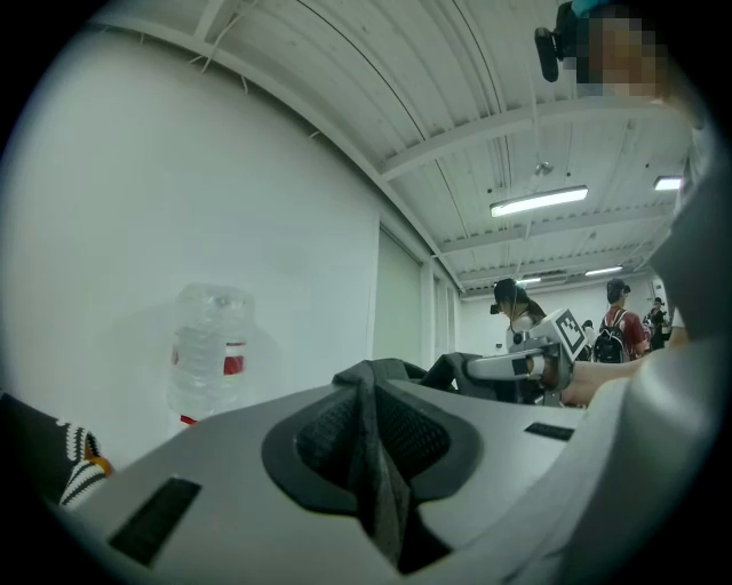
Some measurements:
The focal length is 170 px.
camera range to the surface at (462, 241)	2.66 meters
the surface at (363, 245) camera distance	1.44 meters
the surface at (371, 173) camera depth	1.45 meters
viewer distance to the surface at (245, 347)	0.48 meters
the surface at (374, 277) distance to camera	1.51 meters
